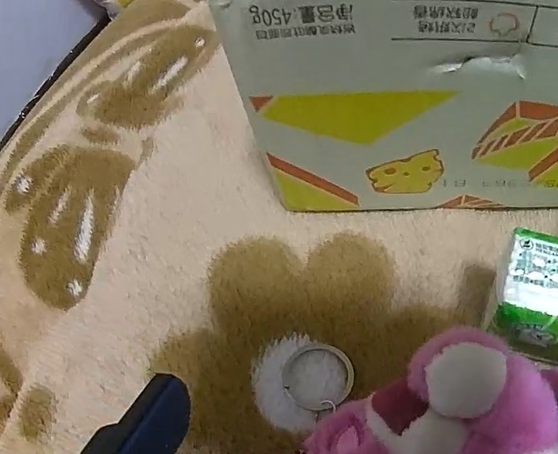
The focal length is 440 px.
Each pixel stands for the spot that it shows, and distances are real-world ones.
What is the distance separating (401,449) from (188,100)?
0.692 feet

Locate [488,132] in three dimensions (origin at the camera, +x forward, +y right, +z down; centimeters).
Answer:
(12.7, 6.5, -3.1)

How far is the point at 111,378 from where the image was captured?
0.160 meters

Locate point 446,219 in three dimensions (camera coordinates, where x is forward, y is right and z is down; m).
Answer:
(0.169, 0.067, -0.003)

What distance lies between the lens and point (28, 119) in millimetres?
307

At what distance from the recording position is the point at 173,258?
7.29 inches

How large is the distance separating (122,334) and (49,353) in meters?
0.044

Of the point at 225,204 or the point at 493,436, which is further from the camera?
the point at 225,204

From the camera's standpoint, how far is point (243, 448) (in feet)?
0.447

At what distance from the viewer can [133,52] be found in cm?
30.1

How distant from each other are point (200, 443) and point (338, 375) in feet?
0.180

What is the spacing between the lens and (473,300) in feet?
0.489

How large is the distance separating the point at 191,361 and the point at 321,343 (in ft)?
0.161

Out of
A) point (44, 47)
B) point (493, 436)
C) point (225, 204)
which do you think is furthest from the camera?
point (44, 47)

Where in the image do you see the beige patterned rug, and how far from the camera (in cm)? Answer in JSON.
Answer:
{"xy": [151, 241], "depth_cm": 19.3}

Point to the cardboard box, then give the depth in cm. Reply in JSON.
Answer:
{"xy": [452, 68], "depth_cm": 10.7}

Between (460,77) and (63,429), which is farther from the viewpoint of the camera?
(63,429)

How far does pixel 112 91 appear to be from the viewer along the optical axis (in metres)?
0.275

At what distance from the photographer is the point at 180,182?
0.208m
